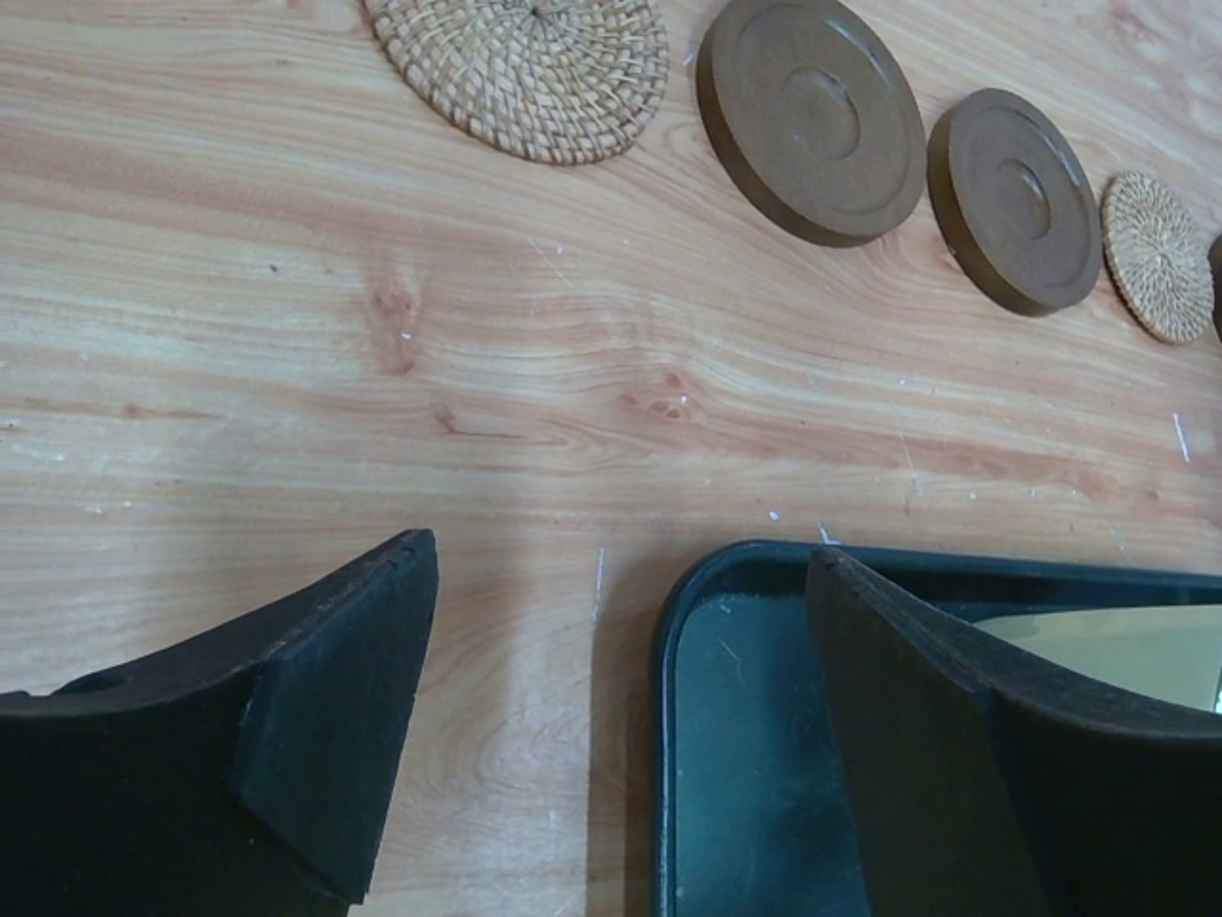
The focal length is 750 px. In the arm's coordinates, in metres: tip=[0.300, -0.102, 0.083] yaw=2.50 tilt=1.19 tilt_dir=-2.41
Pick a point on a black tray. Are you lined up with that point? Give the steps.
Black tray: at (757, 839)
Going straight down, the gripper lands at: (508, 590)
Error right in the picture: about 0.087 m
Error up in the picture: about -0.071 m
Picture right, in the arm's axes = (cos(yaw), sin(yaw)) = (cos(2.50), sin(2.50)) = (-0.801, 0.598)
Picture up, in the arm's axes = (-sin(yaw), cos(yaw)) = (-0.598, -0.801)
Move = error right * picture right + error up * picture up = 0.087 * (-0.801, 0.598) + (-0.071) * (-0.598, -0.801) = (-0.027, 0.109) m
Goal = tip + move = (0.300, -0.102) + (-0.027, 0.109) = (0.273, 0.007) m
Length of the move = sqrt((-0.027)^2 + 0.109^2) = 0.112 m
Lined up (within 0.02 m)? 0.112 >= 0.02, so no
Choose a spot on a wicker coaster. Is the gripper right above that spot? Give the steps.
Wicker coaster: at (558, 81)
Going straight down, the gripper lands at: (508, 590)
Error right in the picture: about 0.002 m
Error up in the picture: about 0.165 m
Picture right, in the arm's axes = (cos(yaw), sin(yaw)) = (cos(2.50), sin(2.50)) = (-0.801, 0.598)
Picture up, in the arm's axes = (-sin(yaw), cos(yaw)) = (-0.598, -0.801)
Move = error right * picture right + error up * picture up = 0.002 * (-0.801, 0.598) + 0.165 * (-0.598, -0.801) = (-0.100, -0.131) m
Goal = tip + move = (0.300, -0.102) + (-0.100, -0.131) = (0.200, -0.233) m
Length of the move = sqrt((-0.100)^2 + (-0.131)^2) = 0.165 m
Lined up (within 0.02 m)? 0.165 >= 0.02, so no
